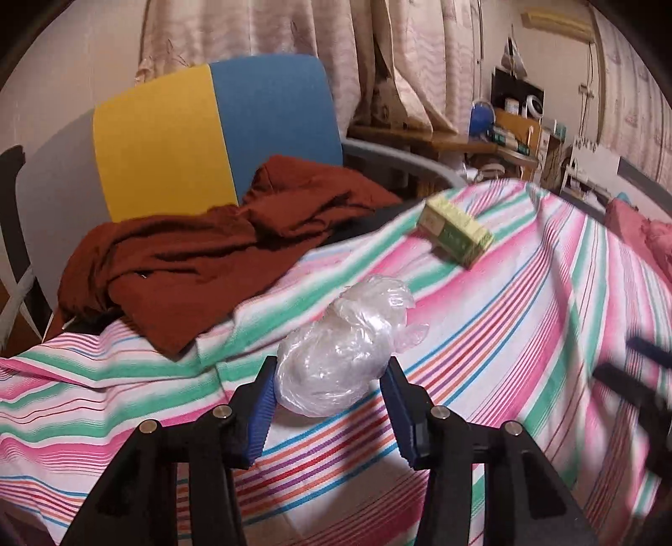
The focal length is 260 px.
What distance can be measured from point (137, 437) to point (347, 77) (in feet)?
3.63

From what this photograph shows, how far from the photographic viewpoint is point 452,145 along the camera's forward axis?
2.304ft

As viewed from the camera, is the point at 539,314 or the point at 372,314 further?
the point at 539,314

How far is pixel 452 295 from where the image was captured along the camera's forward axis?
0.617ft

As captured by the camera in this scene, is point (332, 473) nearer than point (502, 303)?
Yes

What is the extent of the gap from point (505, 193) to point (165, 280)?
0.49 metres

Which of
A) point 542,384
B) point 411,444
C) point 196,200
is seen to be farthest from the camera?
point 196,200

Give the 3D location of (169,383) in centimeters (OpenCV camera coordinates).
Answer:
(-10.0, 5.6, 13.0)

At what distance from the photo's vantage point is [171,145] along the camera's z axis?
502 mm

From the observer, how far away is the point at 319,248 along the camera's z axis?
0.23 m

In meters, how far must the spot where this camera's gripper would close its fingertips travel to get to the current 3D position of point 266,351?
0.04

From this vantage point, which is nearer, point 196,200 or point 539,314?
point 539,314

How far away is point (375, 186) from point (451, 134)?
778 mm

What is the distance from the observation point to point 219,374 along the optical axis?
5.28 inches

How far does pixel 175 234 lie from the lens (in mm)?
179

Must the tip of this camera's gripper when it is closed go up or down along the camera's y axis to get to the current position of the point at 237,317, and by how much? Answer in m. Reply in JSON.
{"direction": "up", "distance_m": 0.021}

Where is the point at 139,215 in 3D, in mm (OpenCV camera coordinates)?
(-516, -211, 534)

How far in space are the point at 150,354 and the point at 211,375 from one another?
55 millimetres

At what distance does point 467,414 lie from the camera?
117 millimetres

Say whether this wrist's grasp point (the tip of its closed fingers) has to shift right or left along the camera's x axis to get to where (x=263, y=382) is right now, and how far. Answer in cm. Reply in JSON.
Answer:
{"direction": "left", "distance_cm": 2.5}

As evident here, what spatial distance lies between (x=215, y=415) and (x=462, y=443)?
74mm

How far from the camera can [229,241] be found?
20.8cm

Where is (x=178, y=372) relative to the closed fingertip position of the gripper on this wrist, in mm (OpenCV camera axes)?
(-94, 15, 5)

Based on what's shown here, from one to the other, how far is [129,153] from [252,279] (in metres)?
0.65

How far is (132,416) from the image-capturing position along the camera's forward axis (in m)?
0.11

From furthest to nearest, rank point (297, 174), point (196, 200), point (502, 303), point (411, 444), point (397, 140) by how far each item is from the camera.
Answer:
point (397, 140), point (196, 200), point (297, 174), point (502, 303), point (411, 444)

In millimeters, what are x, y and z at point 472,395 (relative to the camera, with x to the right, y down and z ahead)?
(83, 59, 125)
